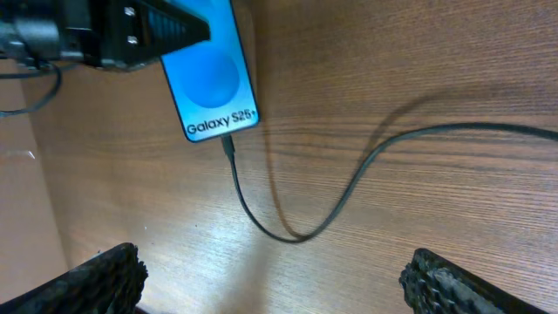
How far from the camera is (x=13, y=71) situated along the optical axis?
67.6 cm

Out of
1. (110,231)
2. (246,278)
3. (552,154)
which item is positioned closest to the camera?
(552,154)

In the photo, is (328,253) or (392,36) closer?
(392,36)

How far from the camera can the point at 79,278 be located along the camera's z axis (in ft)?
0.224

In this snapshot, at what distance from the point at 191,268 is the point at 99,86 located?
13.55 inches

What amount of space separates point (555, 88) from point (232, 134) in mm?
266

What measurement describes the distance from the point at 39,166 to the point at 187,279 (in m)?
0.586

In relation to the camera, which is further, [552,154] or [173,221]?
[173,221]

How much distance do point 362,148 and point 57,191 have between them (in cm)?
79.6

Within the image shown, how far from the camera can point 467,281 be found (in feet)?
0.221

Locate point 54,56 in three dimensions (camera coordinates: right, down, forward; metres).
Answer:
(-0.169, -0.076, 0.214)

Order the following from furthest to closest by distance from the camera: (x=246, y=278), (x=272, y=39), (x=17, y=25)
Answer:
(x=246, y=278), (x=272, y=39), (x=17, y=25)

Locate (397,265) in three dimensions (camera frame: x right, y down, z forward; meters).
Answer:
(0.103, 0.094, 0.240)

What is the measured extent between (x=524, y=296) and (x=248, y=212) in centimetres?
24.5

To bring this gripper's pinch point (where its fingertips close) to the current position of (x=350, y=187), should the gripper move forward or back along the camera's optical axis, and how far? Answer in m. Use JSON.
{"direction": "forward", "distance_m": 0.155}

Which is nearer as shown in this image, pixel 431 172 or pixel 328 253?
pixel 431 172

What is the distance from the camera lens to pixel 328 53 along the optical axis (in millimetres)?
240

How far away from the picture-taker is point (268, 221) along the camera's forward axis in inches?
12.40

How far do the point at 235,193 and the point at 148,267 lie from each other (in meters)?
0.290

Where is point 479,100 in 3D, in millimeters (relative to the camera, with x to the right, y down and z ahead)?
(135, -37, 186)

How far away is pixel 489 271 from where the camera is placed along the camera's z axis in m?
0.201

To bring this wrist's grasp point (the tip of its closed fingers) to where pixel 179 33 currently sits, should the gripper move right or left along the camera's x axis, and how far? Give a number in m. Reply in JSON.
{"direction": "left", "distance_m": 0.084}

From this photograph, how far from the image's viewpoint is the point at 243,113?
0.914 feet

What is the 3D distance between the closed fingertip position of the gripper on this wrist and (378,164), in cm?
16.4

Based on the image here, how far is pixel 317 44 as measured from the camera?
9.63 inches

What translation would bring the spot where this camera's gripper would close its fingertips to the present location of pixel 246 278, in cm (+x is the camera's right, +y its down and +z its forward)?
(-3.8, 11.9, 26.0)

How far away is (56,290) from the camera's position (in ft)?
0.204
